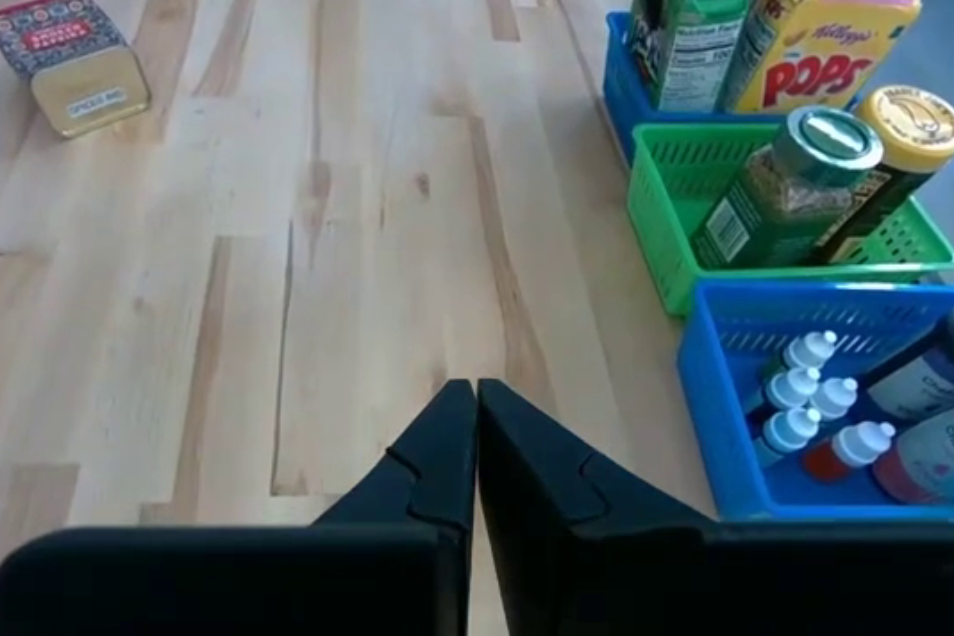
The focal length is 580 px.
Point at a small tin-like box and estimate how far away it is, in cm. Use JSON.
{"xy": [59, 38], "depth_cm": 37.1}
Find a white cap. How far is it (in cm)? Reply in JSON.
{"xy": [860, 442], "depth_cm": 26.0}
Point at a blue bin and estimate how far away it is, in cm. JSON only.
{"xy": [753, 315], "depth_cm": 29.9}
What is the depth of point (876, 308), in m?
0.295
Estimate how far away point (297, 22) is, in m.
0.472
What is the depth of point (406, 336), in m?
0.319
